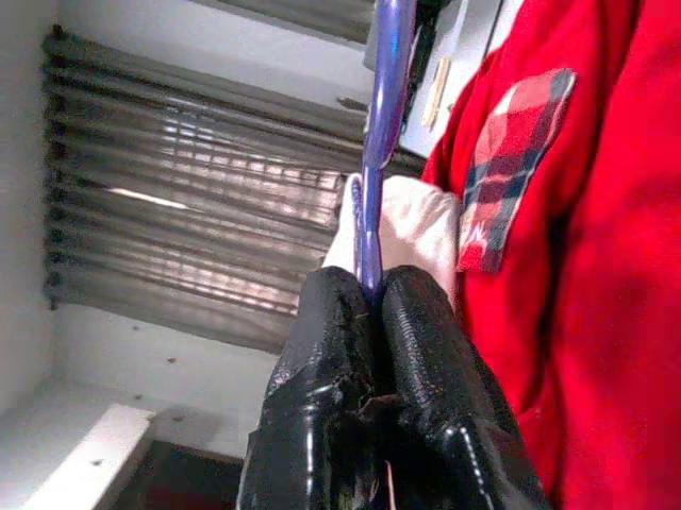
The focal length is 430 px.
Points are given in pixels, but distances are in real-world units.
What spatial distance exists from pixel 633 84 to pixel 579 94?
18mm

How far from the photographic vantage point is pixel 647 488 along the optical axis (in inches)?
4.47

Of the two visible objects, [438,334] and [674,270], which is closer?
[438,334]

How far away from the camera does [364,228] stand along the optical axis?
9.2 centimetres

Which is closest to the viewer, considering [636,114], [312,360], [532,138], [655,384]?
[312,360]

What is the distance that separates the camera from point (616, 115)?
159mm

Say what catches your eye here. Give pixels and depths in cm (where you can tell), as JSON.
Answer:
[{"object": "bar", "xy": [385, 118]}, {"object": "red shirt", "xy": [607, 267], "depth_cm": 14.3}]

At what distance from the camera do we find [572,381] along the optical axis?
0.474ft

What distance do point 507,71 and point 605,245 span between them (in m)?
0.132

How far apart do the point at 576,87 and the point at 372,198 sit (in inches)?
5.29

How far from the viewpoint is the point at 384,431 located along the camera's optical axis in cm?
6.2

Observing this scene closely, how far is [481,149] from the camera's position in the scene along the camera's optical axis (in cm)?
22.4

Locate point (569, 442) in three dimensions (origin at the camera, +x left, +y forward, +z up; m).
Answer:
(-0.076, 0.142, -0.063)

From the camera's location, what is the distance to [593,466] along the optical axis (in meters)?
0.130

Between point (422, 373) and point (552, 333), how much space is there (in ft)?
0.383

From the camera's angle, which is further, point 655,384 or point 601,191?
point 601,191

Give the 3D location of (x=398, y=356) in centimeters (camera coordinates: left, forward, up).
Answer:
(-0.9, 6.9, -1.7)

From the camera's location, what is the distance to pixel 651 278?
0.129 metres
